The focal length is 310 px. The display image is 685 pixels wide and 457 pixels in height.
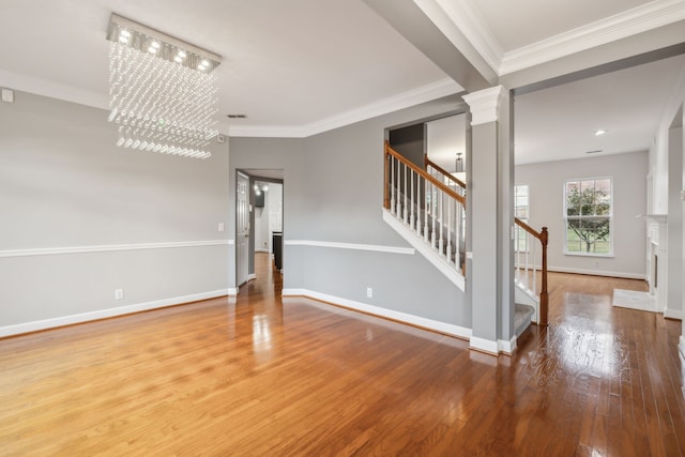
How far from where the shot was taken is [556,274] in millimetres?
7355

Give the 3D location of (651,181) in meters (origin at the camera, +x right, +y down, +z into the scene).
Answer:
(5.90, -0.90, 5.93)

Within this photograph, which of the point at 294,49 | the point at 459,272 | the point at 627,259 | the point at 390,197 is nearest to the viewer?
the point at 294,49

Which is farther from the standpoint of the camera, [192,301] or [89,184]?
[192,301]

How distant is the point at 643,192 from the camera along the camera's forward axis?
21.4ft

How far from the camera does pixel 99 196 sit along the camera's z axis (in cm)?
376

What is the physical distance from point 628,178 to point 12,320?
10416 millimetres

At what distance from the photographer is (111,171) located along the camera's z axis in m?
3.87

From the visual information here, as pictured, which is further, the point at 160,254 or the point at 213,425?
the point at 160,254

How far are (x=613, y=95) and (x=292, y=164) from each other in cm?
430

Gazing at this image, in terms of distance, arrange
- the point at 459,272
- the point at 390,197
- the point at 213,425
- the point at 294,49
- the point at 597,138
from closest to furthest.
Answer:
the point at 213,425 → the point at 294,49 → the point at 459,272 → the point at 390,197 → the point at 597,138

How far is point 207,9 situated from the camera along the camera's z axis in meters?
2.20

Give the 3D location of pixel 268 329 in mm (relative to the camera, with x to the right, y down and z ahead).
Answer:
(-849, 1148, 3541)

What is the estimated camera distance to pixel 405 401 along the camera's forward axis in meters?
2.12

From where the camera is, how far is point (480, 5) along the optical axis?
2117mm

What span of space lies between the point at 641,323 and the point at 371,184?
3677mm

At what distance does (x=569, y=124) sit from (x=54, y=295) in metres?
7.28

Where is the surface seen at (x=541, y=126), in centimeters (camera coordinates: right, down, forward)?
(316, -162, 494)

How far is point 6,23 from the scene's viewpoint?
237 cm

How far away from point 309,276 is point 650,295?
552 centimetres

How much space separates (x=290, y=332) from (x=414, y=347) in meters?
1.35

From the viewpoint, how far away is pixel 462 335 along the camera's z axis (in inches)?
129
